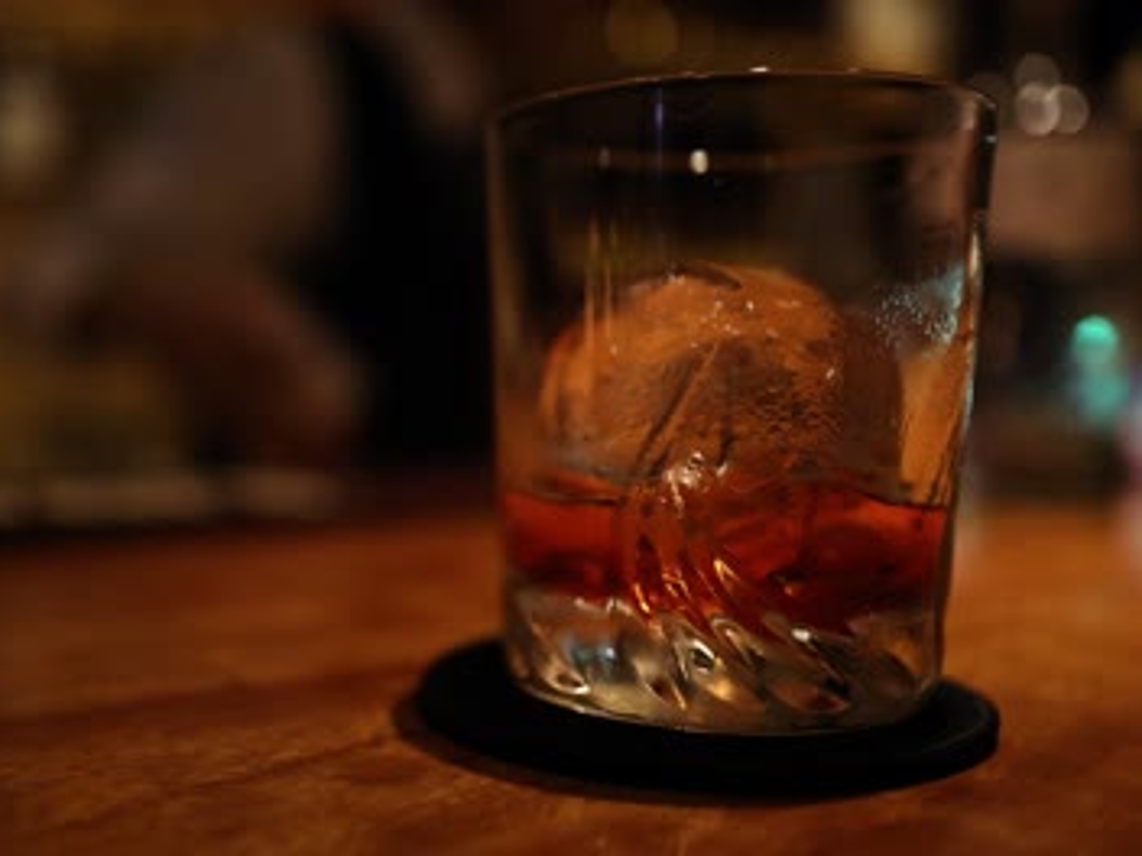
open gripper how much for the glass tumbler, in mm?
roughly 78 mm
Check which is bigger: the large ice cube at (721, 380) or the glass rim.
the glass rim
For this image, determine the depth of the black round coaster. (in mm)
roughly 292 mm
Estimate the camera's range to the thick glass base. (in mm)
roughly 309 mm
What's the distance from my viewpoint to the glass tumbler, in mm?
roughly 313 mm
